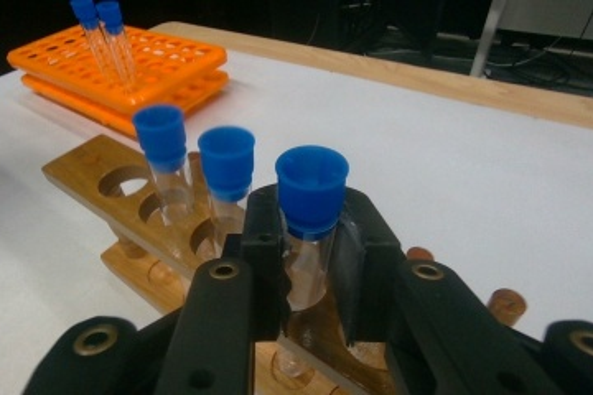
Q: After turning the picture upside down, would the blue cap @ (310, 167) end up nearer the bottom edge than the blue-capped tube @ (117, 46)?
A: No.
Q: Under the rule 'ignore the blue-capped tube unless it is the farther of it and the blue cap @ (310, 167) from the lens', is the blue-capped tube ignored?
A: No.
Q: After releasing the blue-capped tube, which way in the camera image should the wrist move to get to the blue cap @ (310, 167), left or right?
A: Right.
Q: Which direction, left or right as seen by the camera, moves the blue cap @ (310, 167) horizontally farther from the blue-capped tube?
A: Right.
